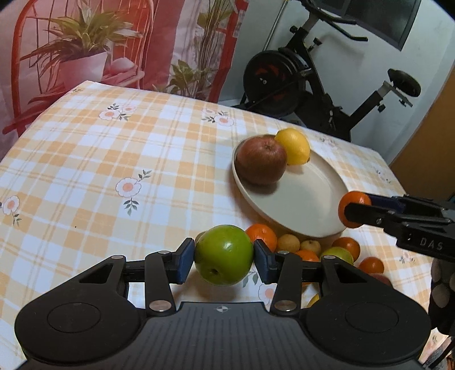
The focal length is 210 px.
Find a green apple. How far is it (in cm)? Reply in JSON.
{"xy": [223, 253], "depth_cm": 13.2}
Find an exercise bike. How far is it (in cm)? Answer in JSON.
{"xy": [275, 76], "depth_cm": 118.5}
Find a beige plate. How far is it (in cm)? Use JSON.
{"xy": [304, 201], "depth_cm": 29.1}
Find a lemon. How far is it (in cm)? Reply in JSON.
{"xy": [294, 141], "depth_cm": 30.5}
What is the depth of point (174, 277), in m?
0.100
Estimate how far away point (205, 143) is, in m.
0.325
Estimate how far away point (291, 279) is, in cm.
7.8
